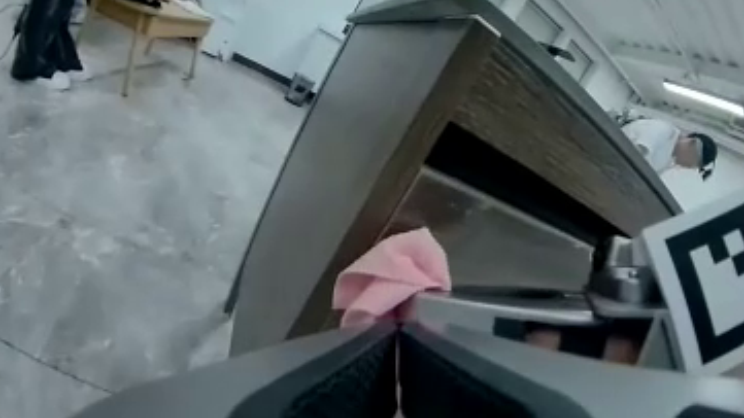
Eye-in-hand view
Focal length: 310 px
[request] Please work out how wide the pink cloth is.
(1) 3.0 inches
(2) 1.4 inches
[reply] 2
[request] What's the distance from my viewpoint to the pink cloth?
(1) 13.8 inches
(2) 1.5 inches
(3) 3.2 inches
(4) 6.6 inches
[reply] 4
[request] How far does the pink cloth extend at its longest?
(1) 13.0 inches
(2) 6.0 inches
(3) 2.7 inches
(4) 28.4 inches
[reply] 3
